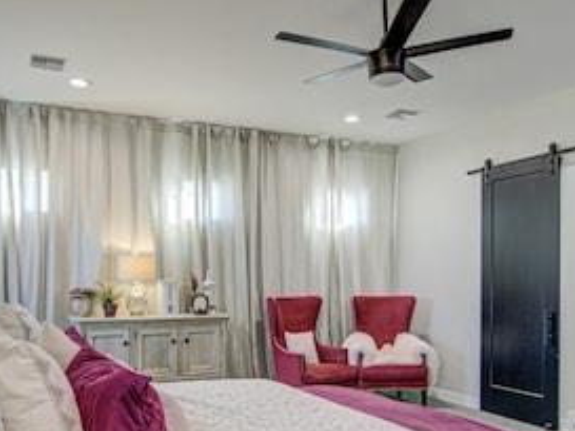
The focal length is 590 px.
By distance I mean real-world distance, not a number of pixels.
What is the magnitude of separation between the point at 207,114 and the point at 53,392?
13.0ft

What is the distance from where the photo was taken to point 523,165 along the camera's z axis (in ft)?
16.7

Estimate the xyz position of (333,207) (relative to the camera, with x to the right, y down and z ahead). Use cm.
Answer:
(49, -5, 629)

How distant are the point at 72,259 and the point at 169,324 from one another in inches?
40.9

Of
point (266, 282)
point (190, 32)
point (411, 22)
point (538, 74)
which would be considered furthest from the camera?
point (266, 282)

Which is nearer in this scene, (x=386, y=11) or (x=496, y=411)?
(x=386, y=11)

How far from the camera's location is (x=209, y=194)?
5.69 m

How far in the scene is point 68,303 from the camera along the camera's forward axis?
505 centimetres

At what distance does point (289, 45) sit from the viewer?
12.6ft

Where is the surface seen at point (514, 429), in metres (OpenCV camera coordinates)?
(1.85, 1.76, 4.59)

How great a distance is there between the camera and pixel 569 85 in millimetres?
4690

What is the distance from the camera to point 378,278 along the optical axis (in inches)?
254

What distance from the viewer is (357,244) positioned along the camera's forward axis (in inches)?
252

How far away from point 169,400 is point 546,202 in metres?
3.84

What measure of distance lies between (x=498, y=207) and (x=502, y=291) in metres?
0.76

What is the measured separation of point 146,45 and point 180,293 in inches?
94.5

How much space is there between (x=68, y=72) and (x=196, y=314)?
7.25ft

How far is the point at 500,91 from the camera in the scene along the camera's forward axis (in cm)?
481

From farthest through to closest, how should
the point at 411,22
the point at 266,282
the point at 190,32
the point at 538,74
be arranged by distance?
the point at 266,282, the point at 538,74, the point at 190,32, the point at 411,22

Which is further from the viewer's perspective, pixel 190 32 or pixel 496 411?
pixel 496 411

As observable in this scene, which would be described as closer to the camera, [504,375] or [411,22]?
[411,22]

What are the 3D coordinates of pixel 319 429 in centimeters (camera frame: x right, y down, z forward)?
(12, 83, 217)

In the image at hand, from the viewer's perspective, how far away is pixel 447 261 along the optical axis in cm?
590
